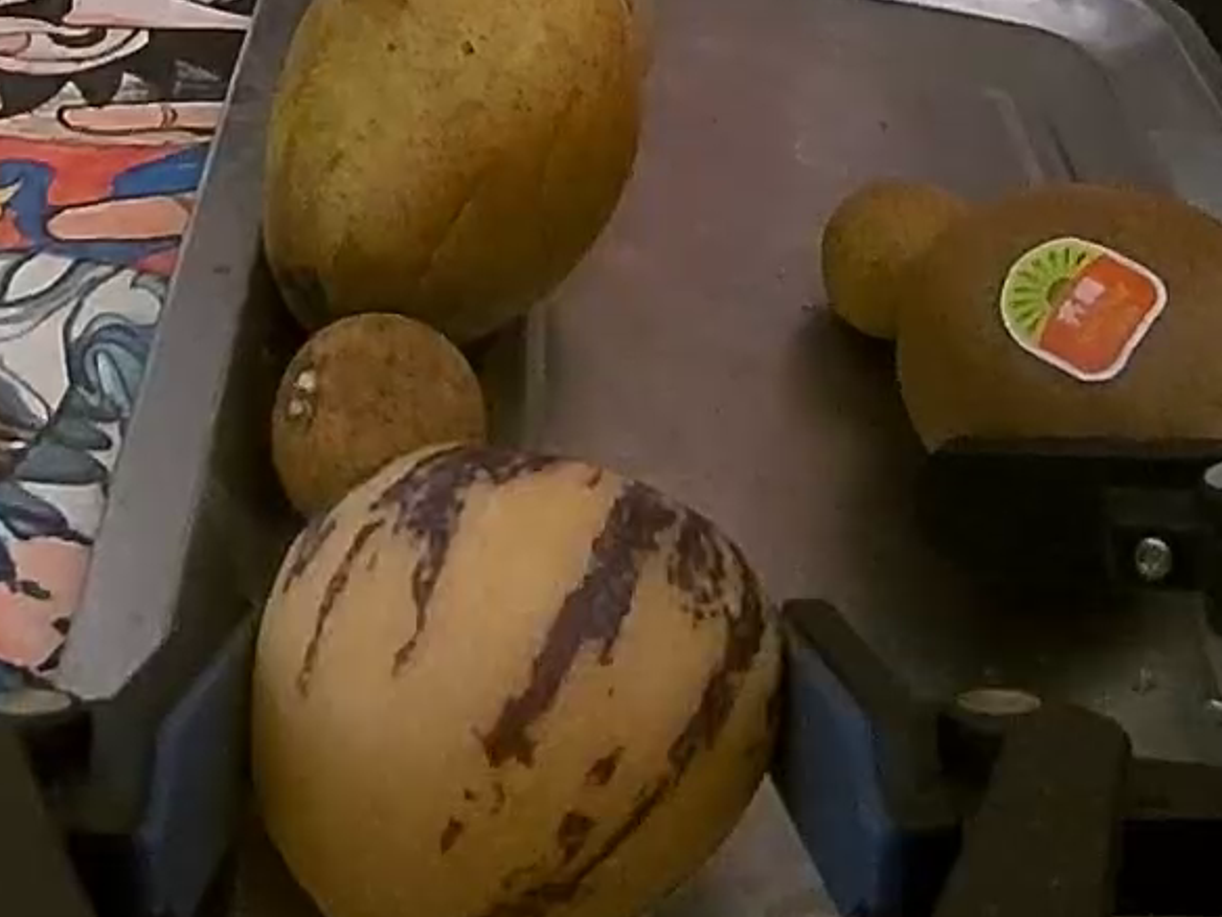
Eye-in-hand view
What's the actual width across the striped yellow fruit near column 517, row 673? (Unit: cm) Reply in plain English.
4.8 centimeters

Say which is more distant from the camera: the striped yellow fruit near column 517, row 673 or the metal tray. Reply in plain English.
The metal tray is the farther one.

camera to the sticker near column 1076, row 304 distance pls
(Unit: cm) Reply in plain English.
19.2 centimeters or so.

